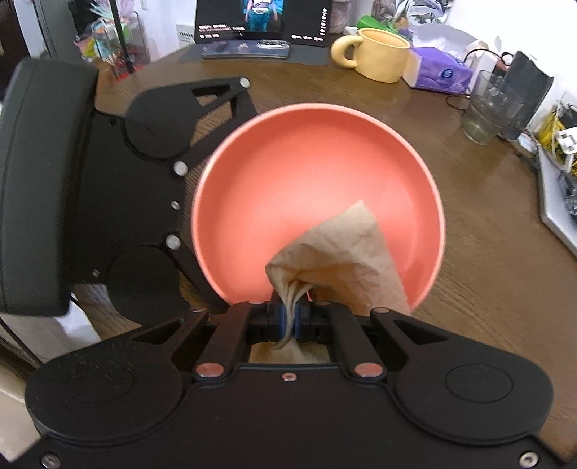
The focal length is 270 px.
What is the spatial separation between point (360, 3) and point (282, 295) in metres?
0.698

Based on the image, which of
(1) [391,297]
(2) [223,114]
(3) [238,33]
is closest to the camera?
(1) [391,297]

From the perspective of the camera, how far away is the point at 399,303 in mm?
115

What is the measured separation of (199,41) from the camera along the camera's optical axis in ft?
1.467

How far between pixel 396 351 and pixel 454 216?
9.86 inches

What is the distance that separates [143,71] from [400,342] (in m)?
0.572

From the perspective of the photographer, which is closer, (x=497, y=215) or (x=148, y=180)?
(x=148, y=180)

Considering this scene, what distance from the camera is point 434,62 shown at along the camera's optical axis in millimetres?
338

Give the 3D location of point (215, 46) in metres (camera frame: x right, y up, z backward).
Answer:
(-0.144, 0.353, -0.419)

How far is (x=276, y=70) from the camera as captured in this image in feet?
1.261

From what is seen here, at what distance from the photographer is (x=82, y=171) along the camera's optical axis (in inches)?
3.61

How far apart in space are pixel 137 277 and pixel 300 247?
0.080m

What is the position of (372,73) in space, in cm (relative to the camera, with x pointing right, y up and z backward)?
(13.9, 26.1, -38.1)

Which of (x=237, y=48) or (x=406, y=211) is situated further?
(x=237, y=48)

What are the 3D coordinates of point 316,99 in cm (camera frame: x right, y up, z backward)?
(3.7, 18.2, -34.6)

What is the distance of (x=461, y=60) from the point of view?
36.1 cm

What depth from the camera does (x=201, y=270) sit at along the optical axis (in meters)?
0.137

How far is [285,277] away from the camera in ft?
0.369

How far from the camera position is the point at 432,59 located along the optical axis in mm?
336

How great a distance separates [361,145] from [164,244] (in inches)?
4.79

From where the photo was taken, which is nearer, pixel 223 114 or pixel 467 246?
pixel 467 246

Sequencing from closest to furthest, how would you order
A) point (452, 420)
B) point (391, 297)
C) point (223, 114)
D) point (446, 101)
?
point (452, 420) < point (391, 297) < point (223, 114) < point (446, 101)

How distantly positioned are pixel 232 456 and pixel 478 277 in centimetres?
27.7
